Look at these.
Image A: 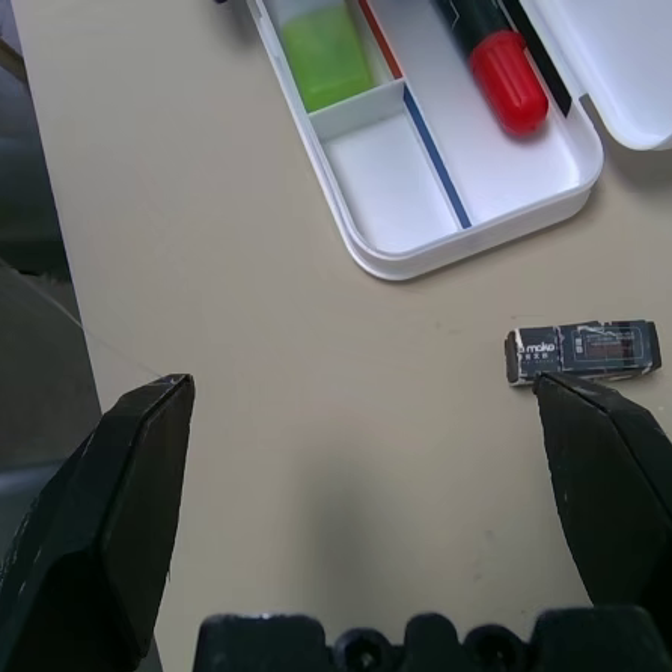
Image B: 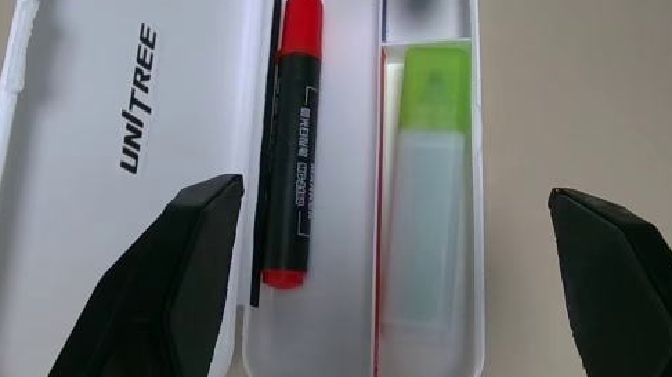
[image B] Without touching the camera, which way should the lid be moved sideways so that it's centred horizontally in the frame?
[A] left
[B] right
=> B
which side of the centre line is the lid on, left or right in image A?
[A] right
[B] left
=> A
